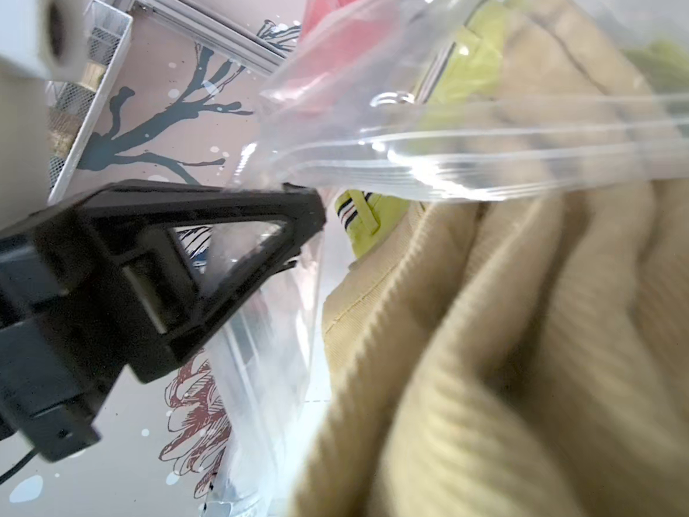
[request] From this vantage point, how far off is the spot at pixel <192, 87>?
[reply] 81.4 centimetres.
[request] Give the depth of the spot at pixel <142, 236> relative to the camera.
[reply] Roughly 16.2 centimetres.
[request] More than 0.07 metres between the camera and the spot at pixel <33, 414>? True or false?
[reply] True
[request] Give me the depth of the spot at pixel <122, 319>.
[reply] 16.7 centimetres or so.
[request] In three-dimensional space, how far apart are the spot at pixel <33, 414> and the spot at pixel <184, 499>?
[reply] My estimate is 70.6 centimetres.
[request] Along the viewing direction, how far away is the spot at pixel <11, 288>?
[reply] 13.7 centimetres from the camera.
